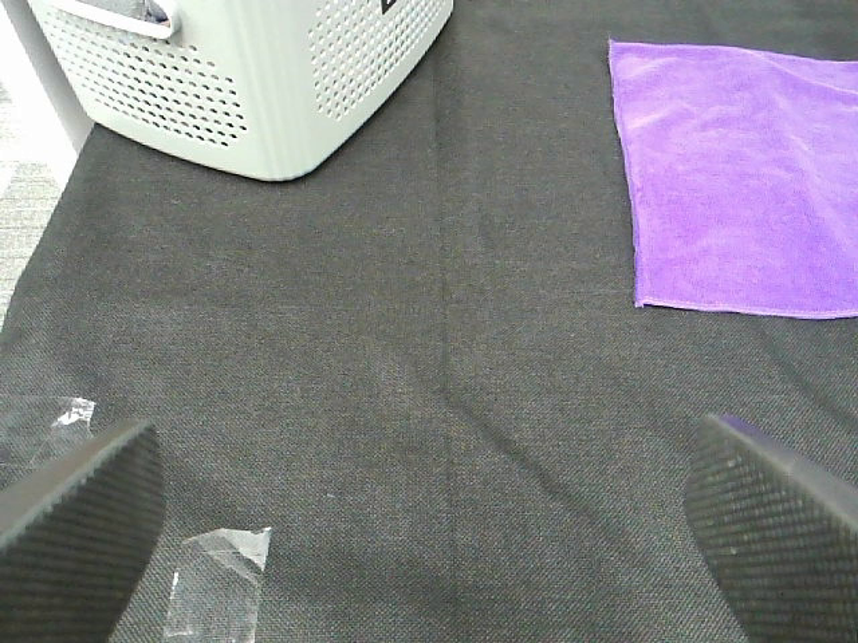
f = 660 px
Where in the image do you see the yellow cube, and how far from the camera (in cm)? This image doesn't seem to have a yellow cube in it.
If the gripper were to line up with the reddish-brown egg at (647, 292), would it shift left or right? I'd need a view that shows the reddish-brown egg, and this one doesn't.
